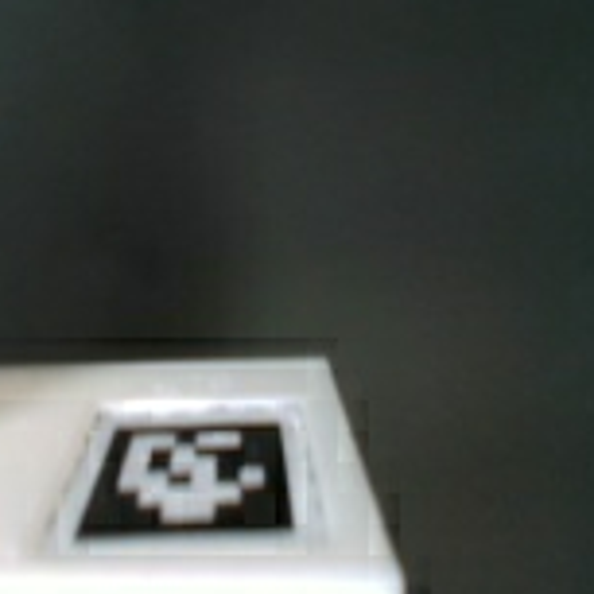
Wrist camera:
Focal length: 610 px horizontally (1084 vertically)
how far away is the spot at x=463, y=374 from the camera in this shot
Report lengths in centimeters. 14.9 centimeters.
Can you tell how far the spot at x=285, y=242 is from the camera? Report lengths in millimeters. Close to 132 millimeters.
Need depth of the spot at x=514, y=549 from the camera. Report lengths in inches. Roughly 6.5 inches.
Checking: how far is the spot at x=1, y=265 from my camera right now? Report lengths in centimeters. That's 12.1 centimeters.
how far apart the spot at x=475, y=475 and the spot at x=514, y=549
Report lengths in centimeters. Approximately 1.9 centimeters.
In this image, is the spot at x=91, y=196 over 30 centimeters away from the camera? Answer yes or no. No
